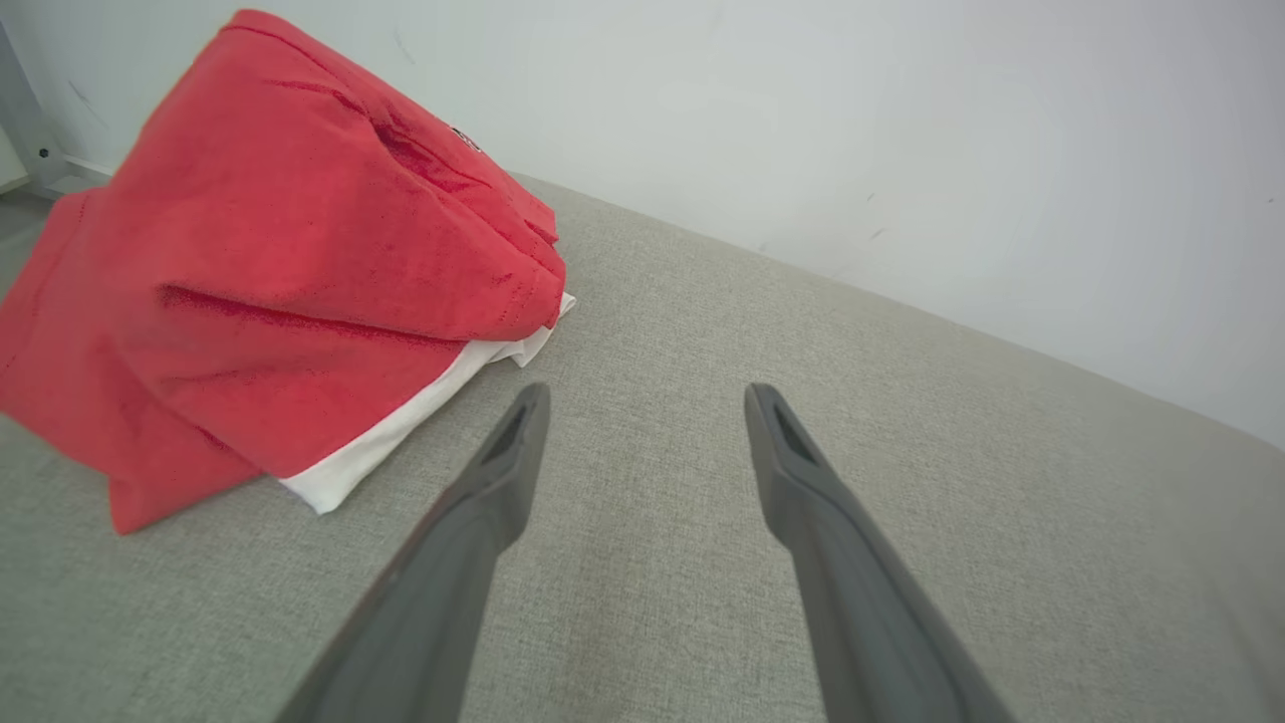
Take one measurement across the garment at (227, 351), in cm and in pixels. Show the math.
Real span ≈ 16.6 cm
Edge pixels: (108, 478), (444, 121)
Span in the image = √((444 - 108)² + (478 - 121)²) = 490 px
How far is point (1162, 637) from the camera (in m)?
0.22
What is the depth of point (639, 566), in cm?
18.4
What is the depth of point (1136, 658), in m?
0.21
